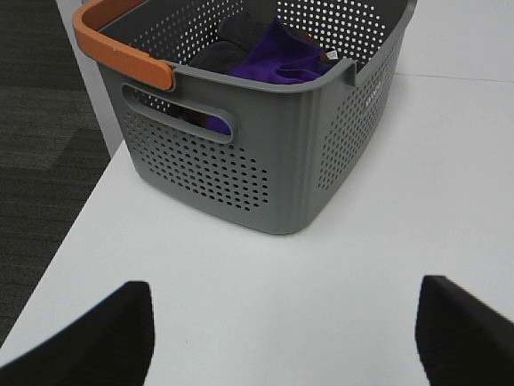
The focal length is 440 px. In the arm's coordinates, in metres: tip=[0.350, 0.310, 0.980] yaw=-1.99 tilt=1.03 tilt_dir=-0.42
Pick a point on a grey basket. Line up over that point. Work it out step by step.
Grey basket: at (259, 170)
Where the gripper would land: below the picture
Gap right in the picture ≈ -0.015 m
Gap up in the picture ≈ 0.211 m
Picture right, in the arm's axes = (cos(yaw), sin(yaw)) = (cos(-1.99), sin(-1.99)) = (-0.407, -0.913)
Picture up, in the arm's axes = (-sin(yaw), cos(yaw)) = (0.913, -0.407)
Move = gap right × picture right + gap up × picture up = -0.015 × (-0.407, -0.913) + 0.211 × (0.913, -0.407) = (0.199, -0.072) m
Target = tip + move = (0.350, 0.310) + (0.199, -0.072) = (0.549, 0.238) m
Distance to move = √(0.199² + (-0.072)²) = 0.212 m
Lined up to begin with (within 0.02 m)? 0.212 ≥ 0.02, so no
